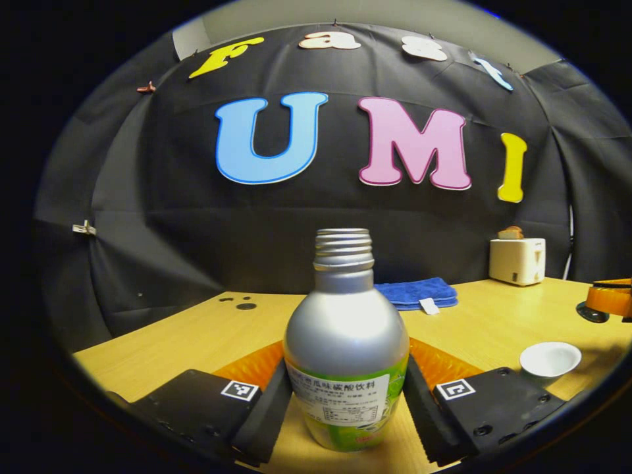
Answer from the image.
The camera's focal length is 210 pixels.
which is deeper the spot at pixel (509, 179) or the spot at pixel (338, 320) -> Probably the spot at pixel (509, 179).
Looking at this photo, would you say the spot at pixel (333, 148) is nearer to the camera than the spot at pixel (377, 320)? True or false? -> False.
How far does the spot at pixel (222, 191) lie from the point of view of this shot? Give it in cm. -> The camera is 52.0 cm from the spot at pixel (222, 191).
